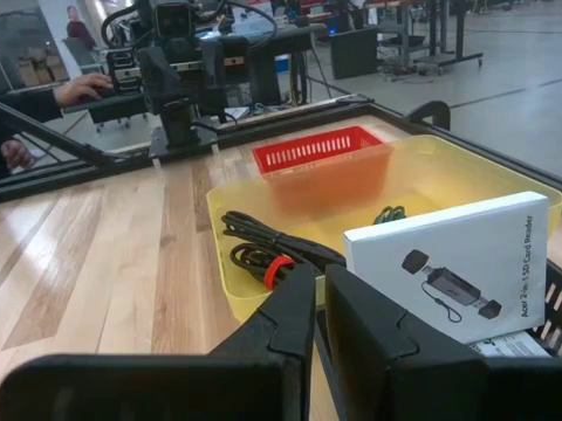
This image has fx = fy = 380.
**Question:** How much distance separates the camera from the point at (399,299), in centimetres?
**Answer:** About 21.5 centimetres.

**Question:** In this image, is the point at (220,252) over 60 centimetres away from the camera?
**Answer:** No.

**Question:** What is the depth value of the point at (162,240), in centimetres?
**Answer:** About 45.1 centimetres.

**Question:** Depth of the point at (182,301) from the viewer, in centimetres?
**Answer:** About 34.7 centimetres.

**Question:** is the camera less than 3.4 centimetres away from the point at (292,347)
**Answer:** No.

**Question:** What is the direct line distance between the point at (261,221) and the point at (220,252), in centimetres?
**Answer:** About 10.7 centimetres.

